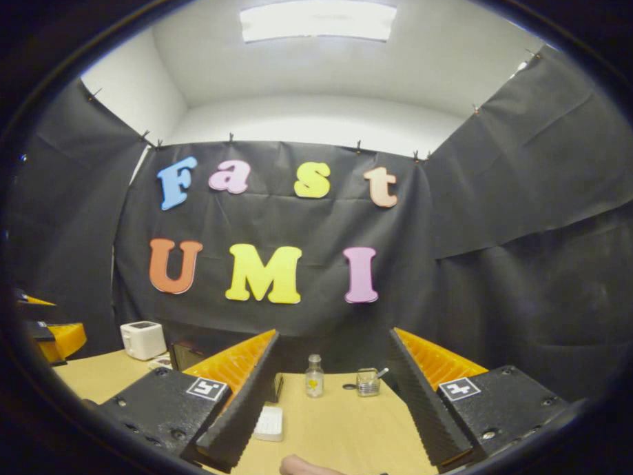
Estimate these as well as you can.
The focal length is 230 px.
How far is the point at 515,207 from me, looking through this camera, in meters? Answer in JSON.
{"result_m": 0.55}
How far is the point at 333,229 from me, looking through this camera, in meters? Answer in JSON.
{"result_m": 1.06}
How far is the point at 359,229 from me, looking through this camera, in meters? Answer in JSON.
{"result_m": 1.09}
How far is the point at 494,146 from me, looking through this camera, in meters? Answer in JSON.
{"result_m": 0.63}
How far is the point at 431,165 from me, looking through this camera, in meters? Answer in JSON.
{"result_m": 1.15}
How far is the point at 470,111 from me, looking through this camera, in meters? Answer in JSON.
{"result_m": 1.73}
